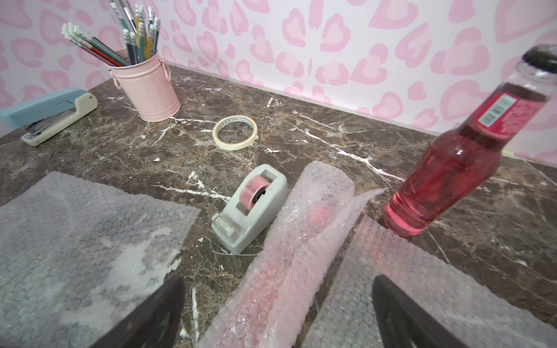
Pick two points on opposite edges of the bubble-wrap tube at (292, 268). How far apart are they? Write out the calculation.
Real size ≈ 6.8 cm
Opposite edges: (262, 250), (319, 285)
Size in pixels = √((319 - 262)² + (285 - 250)²) = 67 px
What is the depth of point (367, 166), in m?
0.346
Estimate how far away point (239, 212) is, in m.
0.264
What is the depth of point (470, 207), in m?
0.295
